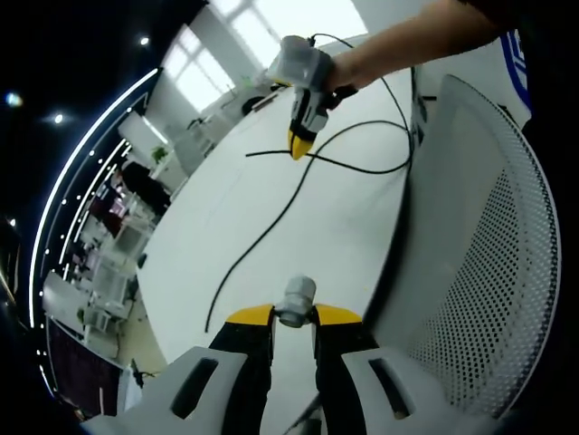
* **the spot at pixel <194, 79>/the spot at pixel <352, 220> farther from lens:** The spot at pixel <194, 79>
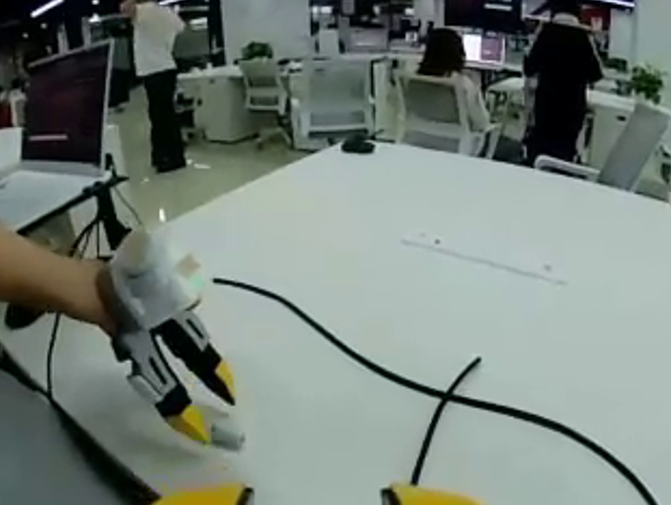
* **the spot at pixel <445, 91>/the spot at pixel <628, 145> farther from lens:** The spot at pixel <445, 91>
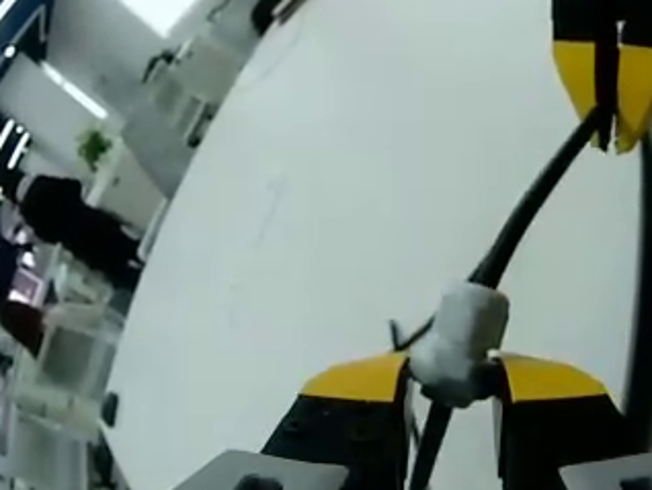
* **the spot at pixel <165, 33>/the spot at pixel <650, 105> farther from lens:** The spot at pixel <165, 33>
